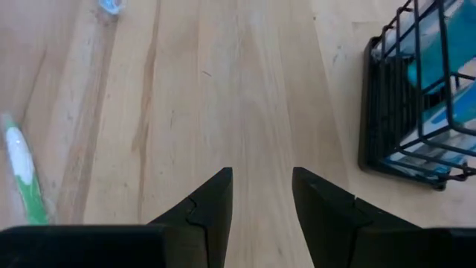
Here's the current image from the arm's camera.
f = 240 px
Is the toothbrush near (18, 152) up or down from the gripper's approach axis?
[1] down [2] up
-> 1
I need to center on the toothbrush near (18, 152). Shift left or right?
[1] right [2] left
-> 2
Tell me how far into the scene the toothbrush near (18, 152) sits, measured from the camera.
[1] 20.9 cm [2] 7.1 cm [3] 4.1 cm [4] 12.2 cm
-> 1
